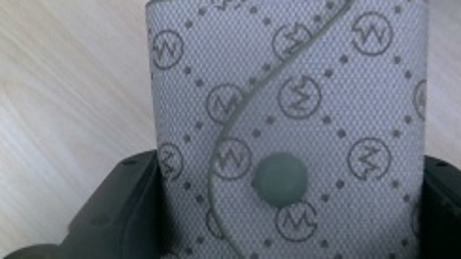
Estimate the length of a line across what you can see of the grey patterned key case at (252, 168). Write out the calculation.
True size ≈ 5.2 cm
Edges: (161, 168), (422, 168)
Size in pixels = 422 - 161 = 261 px
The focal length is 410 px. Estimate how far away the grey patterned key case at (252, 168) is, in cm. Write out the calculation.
Distance = focal length × true size / size in pixels = 410 × 5.2 / 261 = 8.2 cm
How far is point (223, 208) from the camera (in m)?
0.079
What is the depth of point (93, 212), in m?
0.072
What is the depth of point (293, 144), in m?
0.076
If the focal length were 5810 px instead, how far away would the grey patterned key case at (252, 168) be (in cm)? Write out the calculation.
Distance = focal length × true size / size in pixels = 5810 × 5.2 / 261 = 115.8 cm
